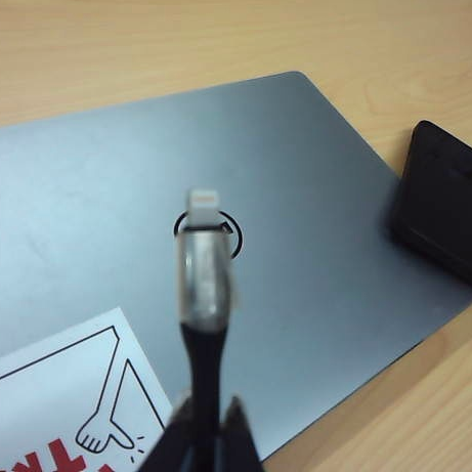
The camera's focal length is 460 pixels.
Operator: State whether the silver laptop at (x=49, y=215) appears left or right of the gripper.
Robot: Left
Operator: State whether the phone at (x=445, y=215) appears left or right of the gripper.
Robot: Right
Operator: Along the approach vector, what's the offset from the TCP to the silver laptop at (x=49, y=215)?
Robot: 15.2 cm
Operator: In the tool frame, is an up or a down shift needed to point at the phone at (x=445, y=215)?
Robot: Down
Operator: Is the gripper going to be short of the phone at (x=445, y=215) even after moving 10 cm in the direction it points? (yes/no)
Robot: Yes
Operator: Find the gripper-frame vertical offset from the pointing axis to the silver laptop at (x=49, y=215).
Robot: Down: 3.4 cm
